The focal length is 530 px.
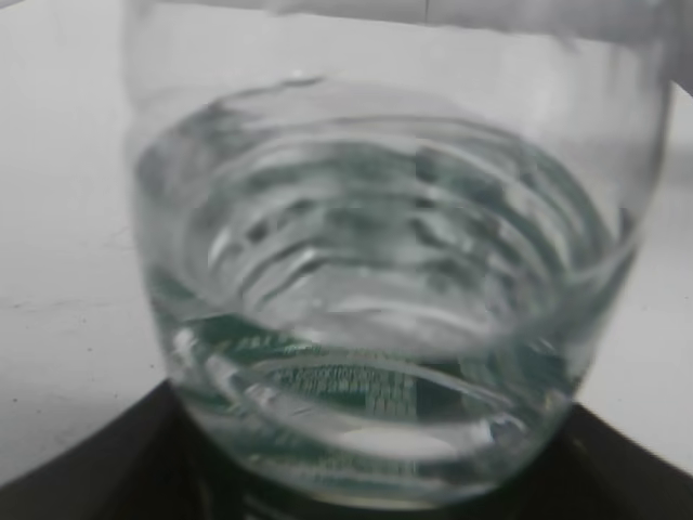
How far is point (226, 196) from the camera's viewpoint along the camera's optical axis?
0.24 metres

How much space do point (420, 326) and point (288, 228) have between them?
75mm

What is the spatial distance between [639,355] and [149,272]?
171 mm

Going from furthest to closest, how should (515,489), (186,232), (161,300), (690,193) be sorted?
(690,193)
(186,232)
(161,300)
(515,489)

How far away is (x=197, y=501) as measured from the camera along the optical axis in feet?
0.32

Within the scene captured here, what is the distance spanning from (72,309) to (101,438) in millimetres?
114

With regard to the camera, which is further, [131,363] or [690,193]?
[690,193]

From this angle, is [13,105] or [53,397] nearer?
[53,397]

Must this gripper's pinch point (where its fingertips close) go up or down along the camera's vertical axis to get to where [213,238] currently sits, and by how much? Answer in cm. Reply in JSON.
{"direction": "up", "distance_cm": 3.3}

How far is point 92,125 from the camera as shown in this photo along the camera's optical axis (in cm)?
29.1

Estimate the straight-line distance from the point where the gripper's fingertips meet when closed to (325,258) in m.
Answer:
0.09

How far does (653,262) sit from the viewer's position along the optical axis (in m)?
0.21

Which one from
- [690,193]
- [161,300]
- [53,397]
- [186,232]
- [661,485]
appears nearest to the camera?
[661,485]

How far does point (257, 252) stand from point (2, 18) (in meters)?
0.38

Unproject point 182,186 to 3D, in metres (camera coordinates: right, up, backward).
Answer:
(-0.076, 0.026, -0.247)

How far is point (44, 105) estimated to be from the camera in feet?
1.02

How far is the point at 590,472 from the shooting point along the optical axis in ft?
0.23

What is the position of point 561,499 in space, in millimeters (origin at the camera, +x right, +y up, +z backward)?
(32, -38, -79)

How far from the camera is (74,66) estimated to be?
1.183ft

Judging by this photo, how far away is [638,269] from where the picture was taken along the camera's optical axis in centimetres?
21.1

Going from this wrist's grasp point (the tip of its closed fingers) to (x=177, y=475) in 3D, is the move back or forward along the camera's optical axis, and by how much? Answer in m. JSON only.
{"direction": "back", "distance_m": 0.033}

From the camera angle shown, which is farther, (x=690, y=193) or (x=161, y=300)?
(x=690, y=193)

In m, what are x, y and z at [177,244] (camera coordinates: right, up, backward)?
(-0.067, -0.001, -0.212)

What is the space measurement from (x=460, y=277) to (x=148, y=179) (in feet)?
0.49

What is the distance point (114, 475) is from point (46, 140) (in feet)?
0.83

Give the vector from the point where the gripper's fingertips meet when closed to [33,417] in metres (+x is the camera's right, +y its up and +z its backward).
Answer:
(-0.088, -0.016, -0.026)

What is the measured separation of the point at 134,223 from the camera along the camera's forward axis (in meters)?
0.22
